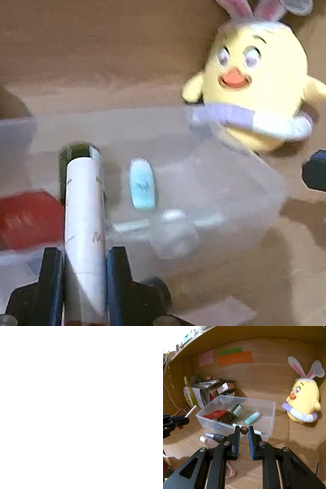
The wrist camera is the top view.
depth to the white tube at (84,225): 123 mm
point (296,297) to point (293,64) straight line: 272 mm
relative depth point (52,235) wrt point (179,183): -164 mm
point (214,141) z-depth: 364 mm
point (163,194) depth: 363 mm
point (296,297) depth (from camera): 277 mm
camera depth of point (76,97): 436 mm
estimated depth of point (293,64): 400 mm
